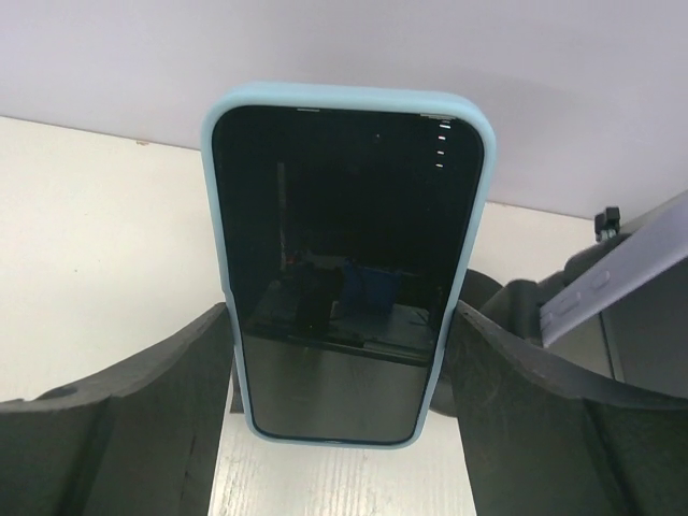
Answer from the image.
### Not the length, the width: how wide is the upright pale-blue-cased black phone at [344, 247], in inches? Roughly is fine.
3 in

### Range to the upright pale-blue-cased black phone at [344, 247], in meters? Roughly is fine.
0.12 m

